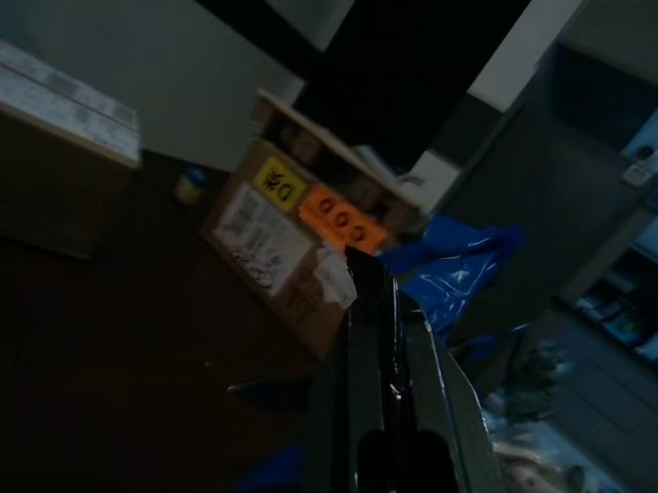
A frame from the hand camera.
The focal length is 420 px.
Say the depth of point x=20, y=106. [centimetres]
Roughly 33.9 centimetres.
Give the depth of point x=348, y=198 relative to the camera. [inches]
Its depth is about 21.6 inches.
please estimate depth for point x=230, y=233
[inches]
Estimated at 24.0 inches.
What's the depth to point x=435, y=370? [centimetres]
I'd estimate 7.9 centimetres.
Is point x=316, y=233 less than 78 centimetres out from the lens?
Yes
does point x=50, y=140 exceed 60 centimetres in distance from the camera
No
